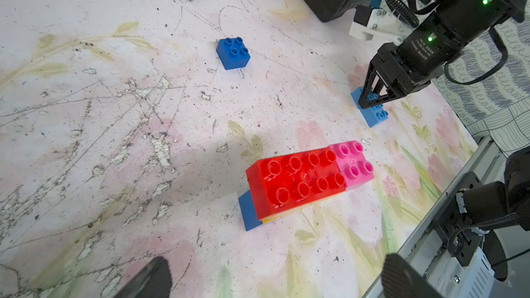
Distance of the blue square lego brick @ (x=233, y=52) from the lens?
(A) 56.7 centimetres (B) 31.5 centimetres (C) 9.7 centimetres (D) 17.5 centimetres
(B) 31.5 centimetres
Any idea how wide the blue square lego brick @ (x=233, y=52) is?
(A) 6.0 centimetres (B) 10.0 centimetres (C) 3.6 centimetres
(C) 3.6 centimetres
